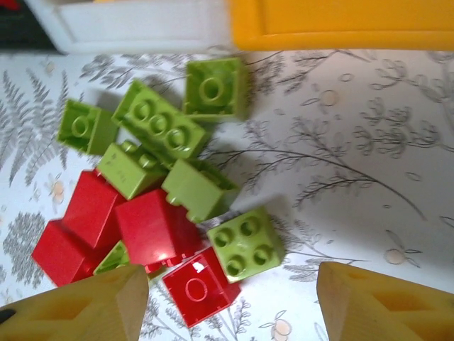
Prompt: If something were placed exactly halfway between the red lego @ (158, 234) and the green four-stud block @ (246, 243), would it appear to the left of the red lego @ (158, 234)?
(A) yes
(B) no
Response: B

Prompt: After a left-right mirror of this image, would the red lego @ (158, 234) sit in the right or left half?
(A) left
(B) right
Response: B

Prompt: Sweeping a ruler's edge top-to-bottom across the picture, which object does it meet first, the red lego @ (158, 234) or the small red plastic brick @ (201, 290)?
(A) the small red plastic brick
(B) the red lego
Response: B

